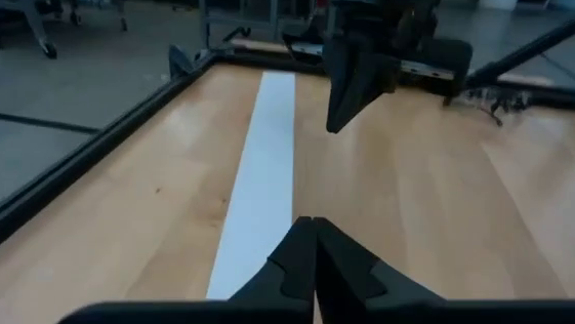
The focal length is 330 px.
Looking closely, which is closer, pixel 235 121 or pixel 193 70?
pixel 235 121

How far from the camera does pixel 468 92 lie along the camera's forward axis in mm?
582

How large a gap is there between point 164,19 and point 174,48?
3740mm

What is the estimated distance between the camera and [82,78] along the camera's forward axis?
2357 mm

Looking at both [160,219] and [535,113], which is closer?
[160,219]

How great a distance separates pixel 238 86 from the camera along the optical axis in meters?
0.58

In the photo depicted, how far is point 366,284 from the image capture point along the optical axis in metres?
0.06

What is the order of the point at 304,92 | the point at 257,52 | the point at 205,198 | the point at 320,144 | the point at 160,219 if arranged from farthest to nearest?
the point at 257,52, the point at 304,92, the point at 320,144, the point at 205,198, the point at 160,219

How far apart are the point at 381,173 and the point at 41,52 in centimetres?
329.0

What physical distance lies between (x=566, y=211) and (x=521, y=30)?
472.5cm

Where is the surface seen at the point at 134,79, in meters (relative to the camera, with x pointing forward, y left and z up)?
(2.405, 1.102, 0.594)

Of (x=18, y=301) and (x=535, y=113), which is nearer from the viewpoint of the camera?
(x=18, y=301)

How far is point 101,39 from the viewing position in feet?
10.27

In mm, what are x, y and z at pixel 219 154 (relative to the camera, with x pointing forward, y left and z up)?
(404, 82, 9)

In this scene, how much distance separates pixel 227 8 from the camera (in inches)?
127.87

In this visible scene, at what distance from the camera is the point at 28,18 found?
102.62 inches

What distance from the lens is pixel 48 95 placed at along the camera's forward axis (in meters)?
2.10

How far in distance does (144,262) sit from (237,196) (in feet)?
0.36

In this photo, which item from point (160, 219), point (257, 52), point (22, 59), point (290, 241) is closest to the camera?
point (290, 241)

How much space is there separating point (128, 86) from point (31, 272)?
2.31 metres

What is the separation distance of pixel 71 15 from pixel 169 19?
98.0cm

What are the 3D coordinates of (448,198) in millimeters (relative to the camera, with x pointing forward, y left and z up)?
(364, -177, -40)

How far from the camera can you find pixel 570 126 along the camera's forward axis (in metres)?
0.55
